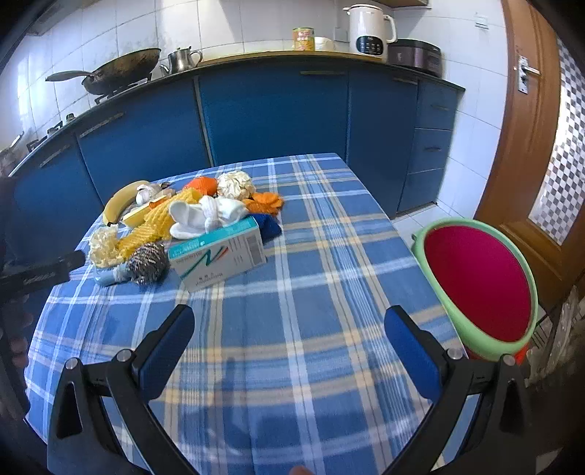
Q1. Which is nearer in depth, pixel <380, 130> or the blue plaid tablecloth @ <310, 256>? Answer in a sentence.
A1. Out of pixel <380, 130> and the blue plaid tablecloth @ <310, 256>, closest to the camera is the blue plaid tablecloth @ <310, 256>.

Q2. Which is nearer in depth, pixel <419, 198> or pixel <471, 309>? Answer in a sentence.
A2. Out of pixel <419, 198> and pixel <471, 309>, closest to the camera is pixel <471, 309>.

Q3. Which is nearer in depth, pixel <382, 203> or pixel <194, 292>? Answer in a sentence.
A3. Out of pixel <382, 203> and pixel <194, 292>, closest to the camera is pixel <194, 292>.

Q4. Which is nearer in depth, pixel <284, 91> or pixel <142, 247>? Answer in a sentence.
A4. Out of pixel <284, 91> and pixel <142, 247>, closest to the camera is pixel <142, 247>.

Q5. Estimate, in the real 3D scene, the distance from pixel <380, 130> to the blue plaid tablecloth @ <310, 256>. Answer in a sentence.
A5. The straight-line distance between pixel <380, 130> and the blue plaid tablecloth @ <310, 256> is 0.751 m.

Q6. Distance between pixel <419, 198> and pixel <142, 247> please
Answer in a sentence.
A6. Pixel <419, 198> and pixel <142, 247> are 1.303 m apart.

